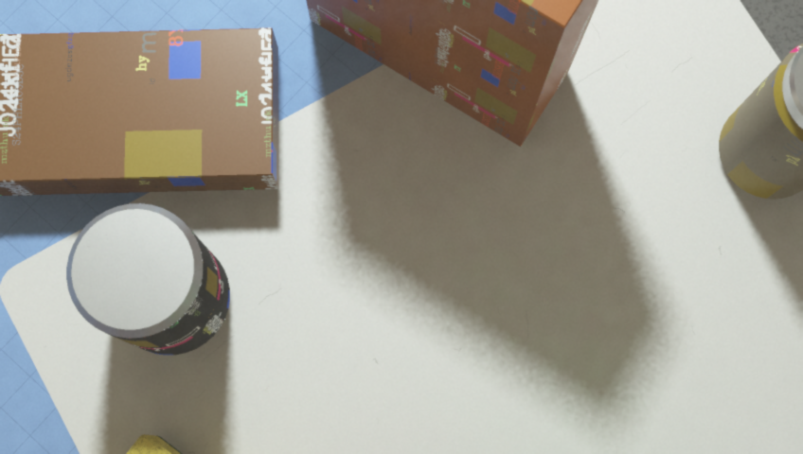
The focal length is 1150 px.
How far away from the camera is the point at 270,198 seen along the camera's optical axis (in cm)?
73.9

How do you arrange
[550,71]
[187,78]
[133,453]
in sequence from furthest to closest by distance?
[187,78]
[133,453]
[550,71]

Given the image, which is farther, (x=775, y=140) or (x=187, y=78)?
(x=187, y=78)

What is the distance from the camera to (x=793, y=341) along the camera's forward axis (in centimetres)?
72.0

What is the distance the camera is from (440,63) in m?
0.689

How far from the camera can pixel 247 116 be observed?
0.711m

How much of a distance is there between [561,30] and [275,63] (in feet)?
0.805

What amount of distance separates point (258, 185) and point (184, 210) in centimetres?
5.2

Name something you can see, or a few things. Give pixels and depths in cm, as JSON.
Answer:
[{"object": "can", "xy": [148, 280], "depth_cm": 61.7}]

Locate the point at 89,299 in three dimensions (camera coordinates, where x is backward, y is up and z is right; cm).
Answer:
(-61.5, -3.9, -16.7)

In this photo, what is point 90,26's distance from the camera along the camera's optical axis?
0.763 meters

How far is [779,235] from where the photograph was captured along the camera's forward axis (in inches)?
28.89

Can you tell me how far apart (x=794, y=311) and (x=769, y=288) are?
0.021 meters

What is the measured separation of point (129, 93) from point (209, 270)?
0.464ft

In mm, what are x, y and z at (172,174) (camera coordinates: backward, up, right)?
(-704, 32, -140)

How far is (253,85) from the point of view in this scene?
2.346ft

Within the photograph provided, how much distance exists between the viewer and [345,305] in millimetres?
725

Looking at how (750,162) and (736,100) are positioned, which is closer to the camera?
(750,162)
